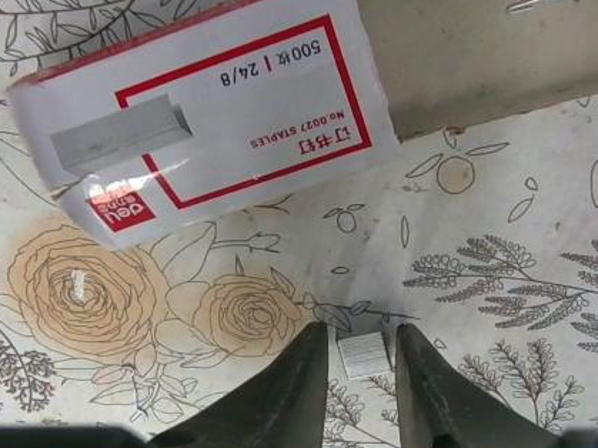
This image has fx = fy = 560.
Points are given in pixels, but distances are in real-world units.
[request] Measure the spot at pixel column 473, row 177 to the spot at pixel column 160, row 44, straight line. Tell me briefly.
[reply] It's about 0.073 metres.
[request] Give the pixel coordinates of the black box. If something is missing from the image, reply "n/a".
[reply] n/a
